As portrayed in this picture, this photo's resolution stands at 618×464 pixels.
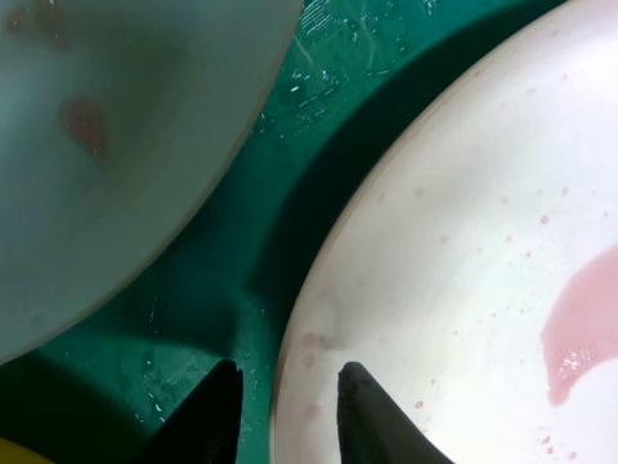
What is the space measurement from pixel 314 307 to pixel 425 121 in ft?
0.160

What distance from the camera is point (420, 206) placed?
0.325 ft

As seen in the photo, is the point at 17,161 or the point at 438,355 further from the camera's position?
the point at 438,355

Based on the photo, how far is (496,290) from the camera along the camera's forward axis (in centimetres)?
11.4

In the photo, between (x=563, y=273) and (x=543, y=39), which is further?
(x=563, y=273)

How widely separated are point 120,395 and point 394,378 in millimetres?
70

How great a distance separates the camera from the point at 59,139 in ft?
0.248

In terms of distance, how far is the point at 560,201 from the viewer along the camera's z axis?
10.9cm

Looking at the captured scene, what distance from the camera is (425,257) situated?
0.104m

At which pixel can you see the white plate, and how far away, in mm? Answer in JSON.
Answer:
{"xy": [495, 193], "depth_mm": 104}

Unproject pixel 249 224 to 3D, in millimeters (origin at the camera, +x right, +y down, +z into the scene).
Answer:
(-14, -2, 93)

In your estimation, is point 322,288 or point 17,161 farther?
point 322,288

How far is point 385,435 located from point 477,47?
81mm

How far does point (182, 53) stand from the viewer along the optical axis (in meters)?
0.075

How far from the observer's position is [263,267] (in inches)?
3.83

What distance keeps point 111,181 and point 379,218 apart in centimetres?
5.8

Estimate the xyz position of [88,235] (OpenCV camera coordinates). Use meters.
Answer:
(-0.043, 0.001, 0.079)

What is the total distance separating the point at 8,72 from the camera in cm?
7.0
